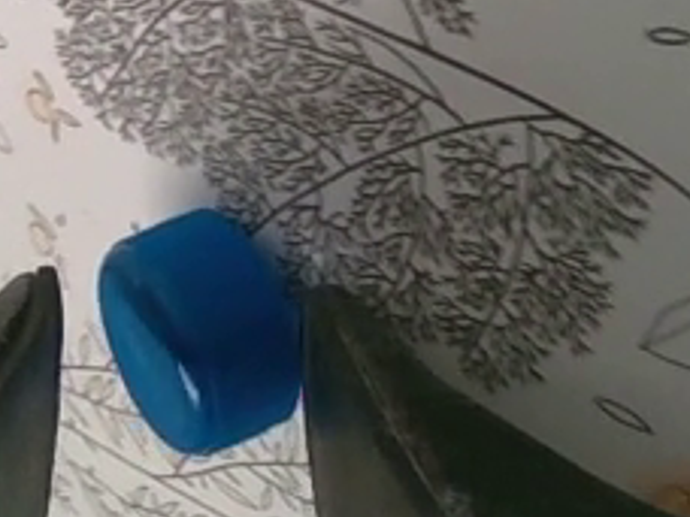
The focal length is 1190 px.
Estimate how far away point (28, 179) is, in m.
0.197
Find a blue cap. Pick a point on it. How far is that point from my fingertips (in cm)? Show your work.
Where the fingertips would meet: pixel (182, 305), depth ≈ 14.9 cm
Blue cap: pixel (198, 328), depth ≈ 14.6 cm
Forward = object depth - fingertip depth = 14.6 - 14.9 = -0.3 cm
Right of the fingertips ≈ 0.2 cm
Down from the fingertips ≈ 0.2 cm
Distance = sqrt(forward^2 + right^2 + down^2) = sqrt((-0.3)^2 + 0.2^2 + 0.2^2) = 0.4 cm
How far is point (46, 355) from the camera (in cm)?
13.1
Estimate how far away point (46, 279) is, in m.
0.144
